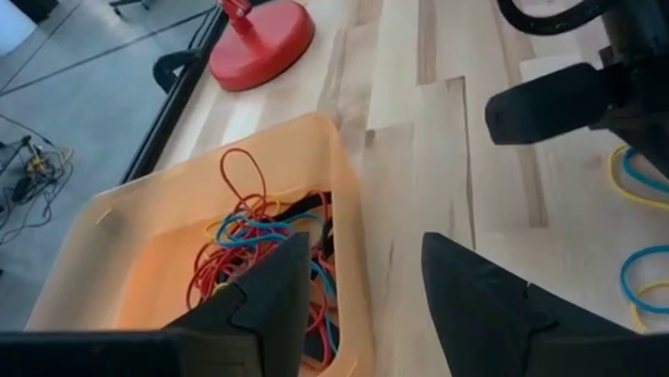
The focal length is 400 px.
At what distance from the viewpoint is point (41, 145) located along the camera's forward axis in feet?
9.27

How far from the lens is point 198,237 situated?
362 millimetres

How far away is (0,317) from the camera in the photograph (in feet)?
6.15

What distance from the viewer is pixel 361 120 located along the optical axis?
362 millimetres

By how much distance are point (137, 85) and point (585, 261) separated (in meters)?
3.05

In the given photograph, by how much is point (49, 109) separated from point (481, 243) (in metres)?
3.86

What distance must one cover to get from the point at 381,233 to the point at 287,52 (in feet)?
0.90

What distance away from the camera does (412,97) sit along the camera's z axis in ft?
1.15

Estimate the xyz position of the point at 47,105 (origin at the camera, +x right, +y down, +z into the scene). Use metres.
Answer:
(-2.401, -0.695, 3.267)

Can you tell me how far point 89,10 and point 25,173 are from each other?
2655 mm

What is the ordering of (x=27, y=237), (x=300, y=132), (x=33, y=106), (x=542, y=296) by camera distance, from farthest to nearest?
(x=33, y=106) → (x=27, y=237) → (x=300, y=132) → (x=542, y=296)

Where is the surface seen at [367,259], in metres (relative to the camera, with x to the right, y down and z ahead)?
(0.023, 0.049, 0.276)

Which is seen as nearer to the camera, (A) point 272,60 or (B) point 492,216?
(B) point 492,216

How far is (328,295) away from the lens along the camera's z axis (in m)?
0.27

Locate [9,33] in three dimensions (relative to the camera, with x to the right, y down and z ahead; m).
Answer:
(-3.337, -1.586, 3.983)

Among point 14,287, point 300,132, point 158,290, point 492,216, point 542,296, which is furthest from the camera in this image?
point 14,287

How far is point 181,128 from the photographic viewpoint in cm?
49.5

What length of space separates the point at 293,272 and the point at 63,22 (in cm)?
577.6

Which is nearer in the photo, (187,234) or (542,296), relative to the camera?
(542,296)

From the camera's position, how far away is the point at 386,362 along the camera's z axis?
0.761ft

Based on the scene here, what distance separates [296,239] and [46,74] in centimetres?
470.6

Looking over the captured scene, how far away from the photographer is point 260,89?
1.542 feet

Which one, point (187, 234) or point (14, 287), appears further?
point (14, 287)
